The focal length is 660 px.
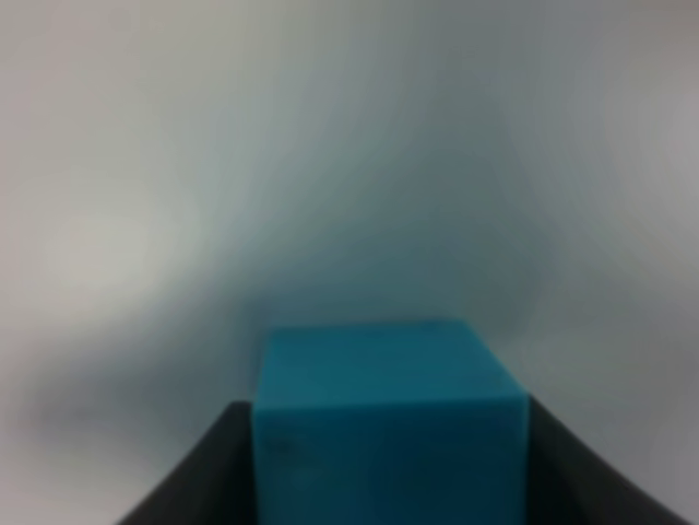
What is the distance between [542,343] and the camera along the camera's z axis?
0.14 meters

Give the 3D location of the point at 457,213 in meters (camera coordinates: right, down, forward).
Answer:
(0.021, -0.010, 0.134)

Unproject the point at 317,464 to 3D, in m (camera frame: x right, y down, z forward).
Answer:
(-0.006, 0.032, 0.106)

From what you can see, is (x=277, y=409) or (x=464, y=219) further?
(x=464, y=219)

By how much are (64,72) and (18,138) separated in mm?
15

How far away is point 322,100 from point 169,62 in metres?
0.03

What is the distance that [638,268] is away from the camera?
0.461ft

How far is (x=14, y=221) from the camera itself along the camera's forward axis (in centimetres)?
12.3

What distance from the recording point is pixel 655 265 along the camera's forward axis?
141mm

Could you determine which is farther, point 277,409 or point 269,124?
point 269,124

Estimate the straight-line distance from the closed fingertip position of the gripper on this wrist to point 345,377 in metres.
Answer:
0.01

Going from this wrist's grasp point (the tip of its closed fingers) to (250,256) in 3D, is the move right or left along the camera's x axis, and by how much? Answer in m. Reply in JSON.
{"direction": "left", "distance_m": 0.022}

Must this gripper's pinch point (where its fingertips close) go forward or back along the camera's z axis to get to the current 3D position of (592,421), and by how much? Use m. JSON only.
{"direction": "forward", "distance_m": 0.025}

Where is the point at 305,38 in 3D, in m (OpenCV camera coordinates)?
(-0.009, -0.042, 0.124)

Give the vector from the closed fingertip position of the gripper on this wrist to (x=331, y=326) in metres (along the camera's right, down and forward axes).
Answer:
(-0.007, -0.017, 0.014)

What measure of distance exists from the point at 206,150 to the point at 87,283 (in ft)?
0.11

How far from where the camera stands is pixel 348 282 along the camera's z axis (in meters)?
0.13

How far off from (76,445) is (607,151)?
0.12 metres

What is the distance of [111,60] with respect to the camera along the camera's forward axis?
121 millimetres

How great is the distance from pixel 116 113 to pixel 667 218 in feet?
0.36

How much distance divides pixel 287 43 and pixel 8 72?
0.05 meters

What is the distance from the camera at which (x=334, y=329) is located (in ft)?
0.44

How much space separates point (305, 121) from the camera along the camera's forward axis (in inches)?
4.99

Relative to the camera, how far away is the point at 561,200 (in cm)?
13.6

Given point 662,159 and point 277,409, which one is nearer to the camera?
point 277,409
